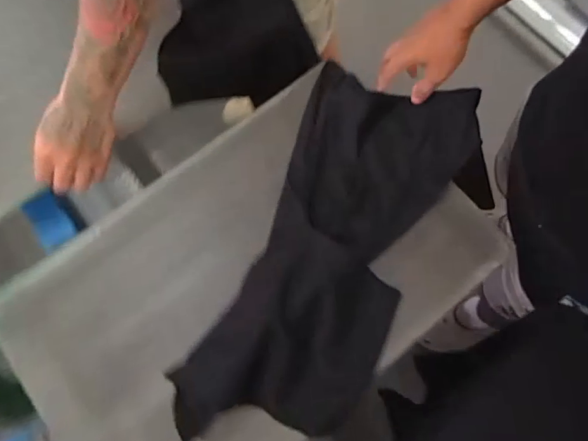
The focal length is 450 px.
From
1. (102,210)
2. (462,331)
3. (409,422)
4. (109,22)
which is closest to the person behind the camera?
(109,22)

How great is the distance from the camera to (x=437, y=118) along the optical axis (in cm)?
63.4

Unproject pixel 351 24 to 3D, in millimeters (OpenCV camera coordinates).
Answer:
(231, -780, 1808)

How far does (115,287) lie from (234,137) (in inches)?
10.63

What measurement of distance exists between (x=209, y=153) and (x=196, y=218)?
10.2cm

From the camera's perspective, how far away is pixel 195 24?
0.705 metres

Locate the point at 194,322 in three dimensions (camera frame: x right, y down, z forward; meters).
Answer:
(-0.130, 0.135, 0.619)

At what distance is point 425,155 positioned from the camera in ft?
2.076

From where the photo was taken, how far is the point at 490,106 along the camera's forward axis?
184.7 cm

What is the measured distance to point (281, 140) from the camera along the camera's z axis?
2.335 feet

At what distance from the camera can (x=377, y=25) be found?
71.02 inches

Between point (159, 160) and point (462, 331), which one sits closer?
point (462, 331)

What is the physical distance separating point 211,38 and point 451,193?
0.439 meters

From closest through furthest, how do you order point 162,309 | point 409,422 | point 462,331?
point 162,309 < point 409,422 < point 462,331

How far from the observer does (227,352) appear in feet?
1.863

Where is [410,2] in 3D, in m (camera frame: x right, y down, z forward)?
(0.467, -0.869, 1.782)

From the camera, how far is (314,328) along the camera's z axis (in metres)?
0.579

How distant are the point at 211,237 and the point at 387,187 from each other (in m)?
0.259

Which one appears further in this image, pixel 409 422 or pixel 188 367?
pixel 409 422

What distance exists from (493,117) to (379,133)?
142.8 centimetres

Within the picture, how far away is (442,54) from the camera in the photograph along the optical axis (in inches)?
21.78

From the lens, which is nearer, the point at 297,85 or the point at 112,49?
the point at 112,49

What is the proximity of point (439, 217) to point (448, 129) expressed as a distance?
12.8 cm
